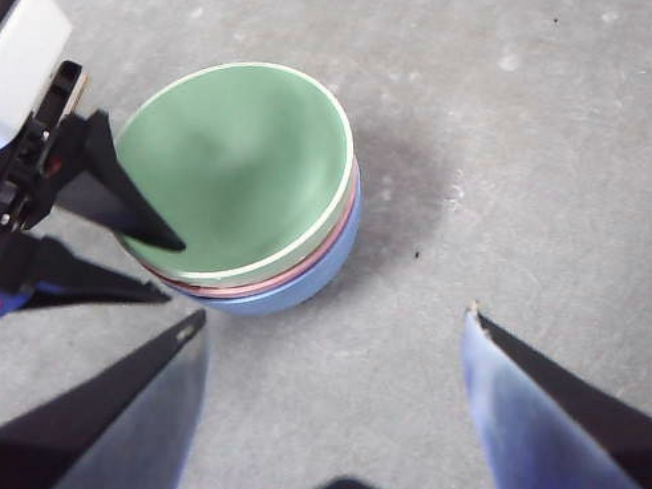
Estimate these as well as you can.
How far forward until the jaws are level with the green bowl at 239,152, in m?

0.283m in the pointing direction.

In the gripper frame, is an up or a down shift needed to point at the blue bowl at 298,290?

It's down in the gripper's frame.

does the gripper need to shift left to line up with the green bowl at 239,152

yep

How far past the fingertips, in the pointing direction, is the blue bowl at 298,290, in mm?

Around 193mm to go.

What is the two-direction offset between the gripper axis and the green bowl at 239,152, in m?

You'd move 0.066m to the left and 0.040m down.

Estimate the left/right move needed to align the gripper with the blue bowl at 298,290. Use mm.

22mm to the left, approximately.

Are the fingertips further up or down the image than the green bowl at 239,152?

The fingertips are further down in the image.

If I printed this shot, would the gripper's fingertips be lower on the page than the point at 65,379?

Nope.

